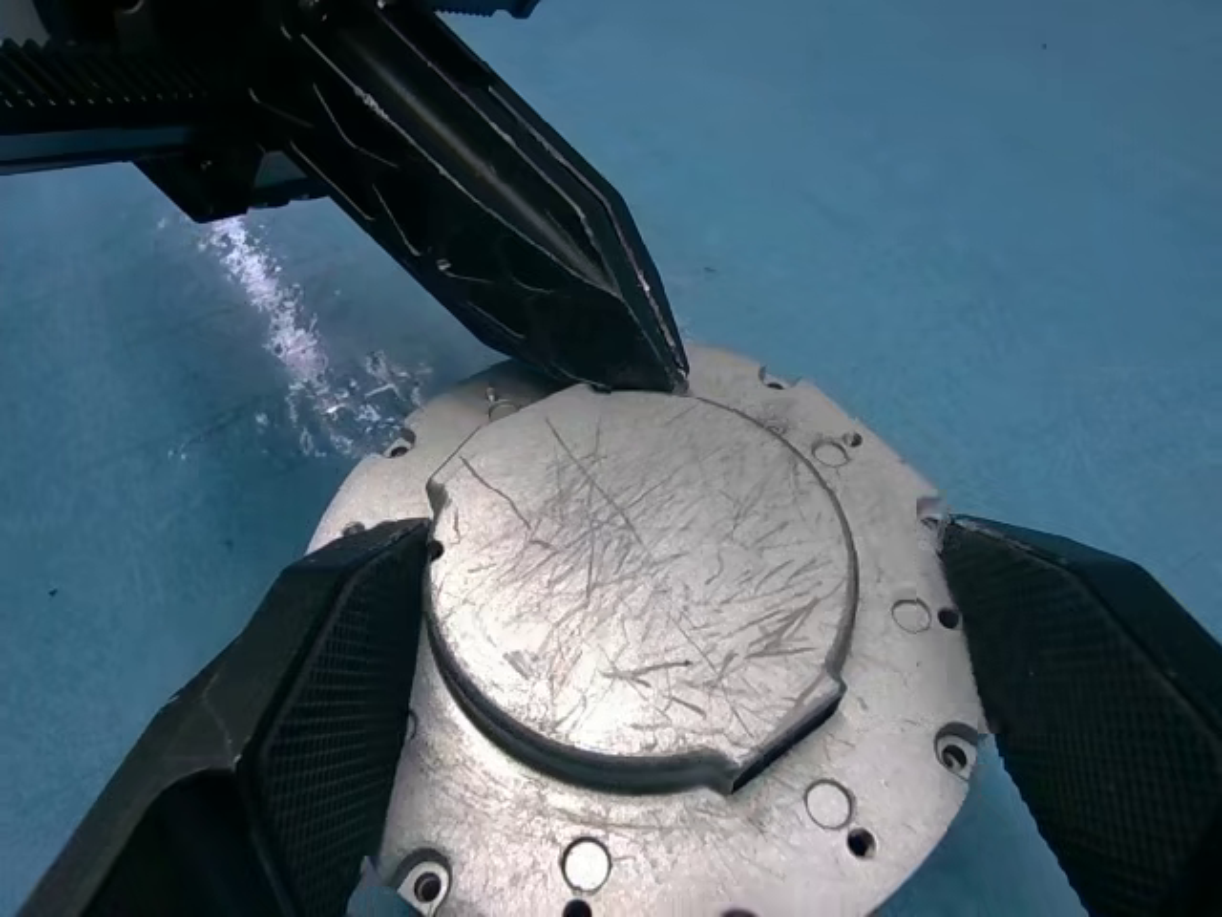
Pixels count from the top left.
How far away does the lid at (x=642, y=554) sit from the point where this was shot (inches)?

3.8 in

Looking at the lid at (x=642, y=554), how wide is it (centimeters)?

5.4 cm

